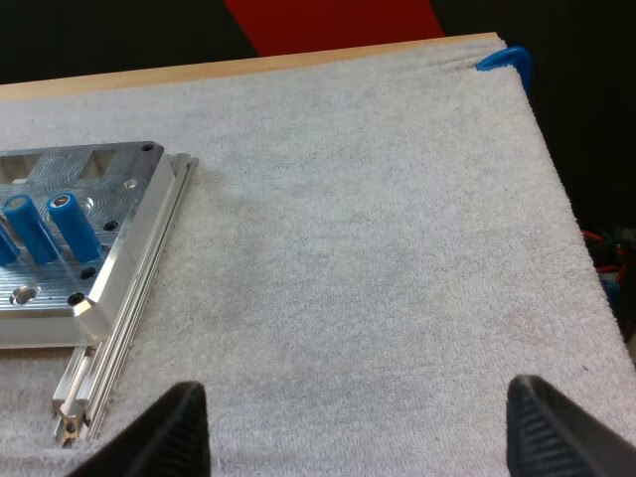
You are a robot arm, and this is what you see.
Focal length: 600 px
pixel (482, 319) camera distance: 0.402 metres
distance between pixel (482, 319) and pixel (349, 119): 0.273 metres
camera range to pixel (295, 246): 0.475 metres
